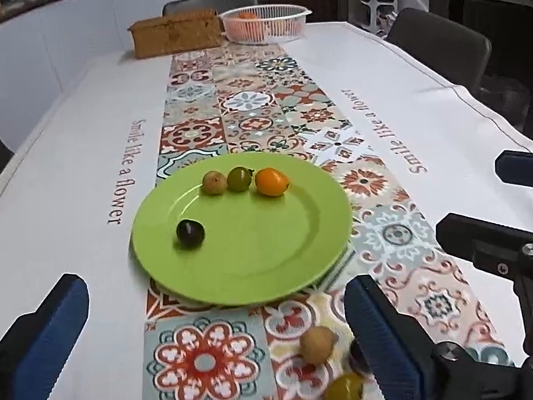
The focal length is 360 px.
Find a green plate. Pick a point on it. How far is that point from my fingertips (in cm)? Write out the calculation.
Where the fingertips would meet: at (215, 274), depth ≈ 13.1 cm
Green plate: at (278, 252), depth ≈ 32.4 cm
Forward = object depth - fingertip depth = 32.4 - 13.1 = 19.3 cm
Right of the fingertips ≈ 5.9 cm
Down from the fingertips ≈ 3.1 cm
Straight-line distance = √(forward² + right² + down²) = √(19.3² + 5.9² + 3.1²) = 20.4 cm
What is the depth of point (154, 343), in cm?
26.7
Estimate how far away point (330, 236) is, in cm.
31.4
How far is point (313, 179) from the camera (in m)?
0.384
